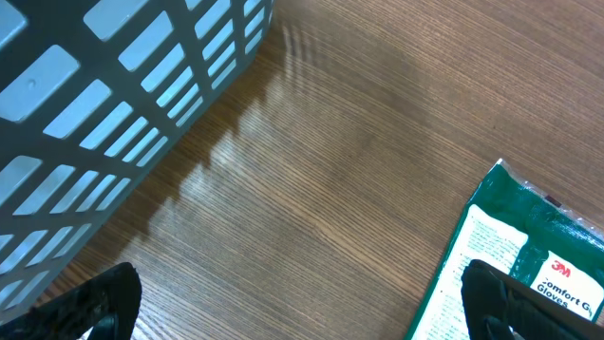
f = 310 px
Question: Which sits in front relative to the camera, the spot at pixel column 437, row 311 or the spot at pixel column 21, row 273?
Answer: spot at pixel column 21, row 273

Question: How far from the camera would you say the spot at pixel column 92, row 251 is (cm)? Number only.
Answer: 23.9

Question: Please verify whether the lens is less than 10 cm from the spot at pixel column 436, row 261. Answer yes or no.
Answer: no

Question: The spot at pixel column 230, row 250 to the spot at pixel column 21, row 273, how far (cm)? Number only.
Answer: 12.5

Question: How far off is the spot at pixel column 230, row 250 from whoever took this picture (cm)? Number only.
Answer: 24.7

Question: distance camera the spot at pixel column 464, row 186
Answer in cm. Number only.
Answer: 27.3

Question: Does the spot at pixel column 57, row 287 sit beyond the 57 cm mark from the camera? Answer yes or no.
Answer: no

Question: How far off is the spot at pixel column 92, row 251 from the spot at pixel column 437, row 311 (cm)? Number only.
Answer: 27.7

